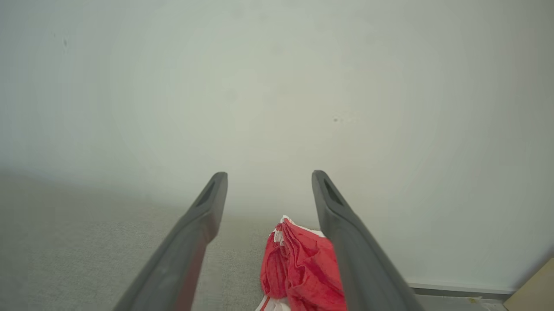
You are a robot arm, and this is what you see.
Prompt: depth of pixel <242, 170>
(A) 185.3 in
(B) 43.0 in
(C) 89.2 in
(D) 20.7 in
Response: D

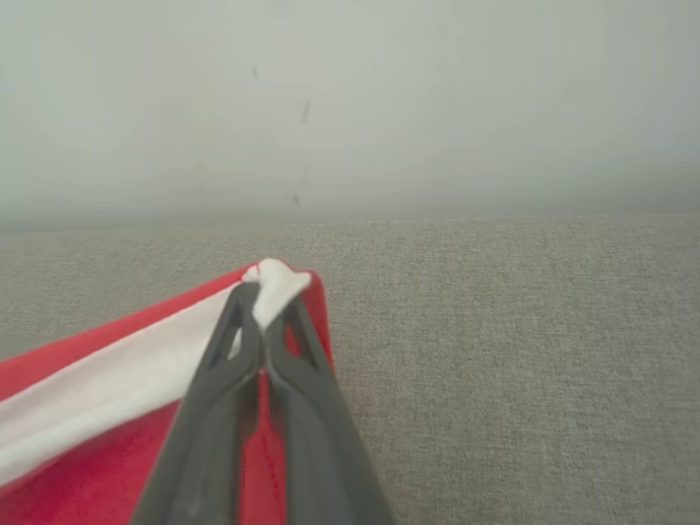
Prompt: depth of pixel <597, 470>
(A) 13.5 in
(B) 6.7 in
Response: B

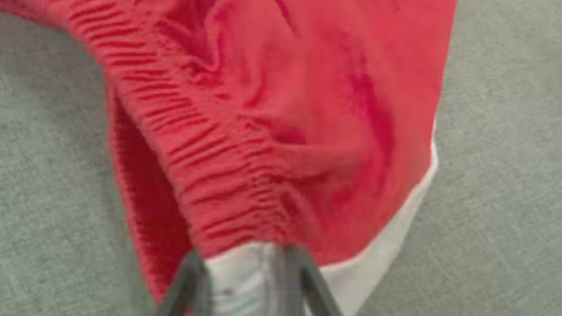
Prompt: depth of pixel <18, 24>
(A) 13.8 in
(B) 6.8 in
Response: B

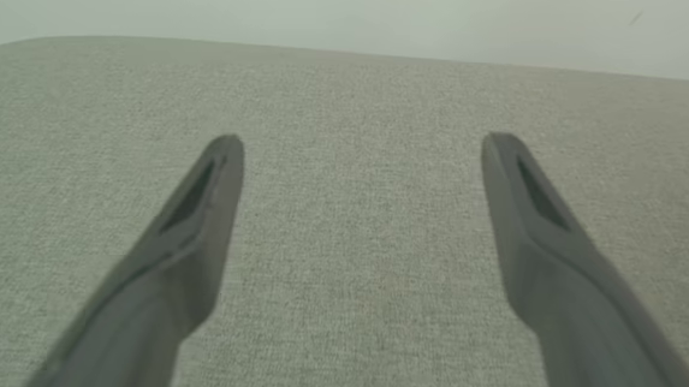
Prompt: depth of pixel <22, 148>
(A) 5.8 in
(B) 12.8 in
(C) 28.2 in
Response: B

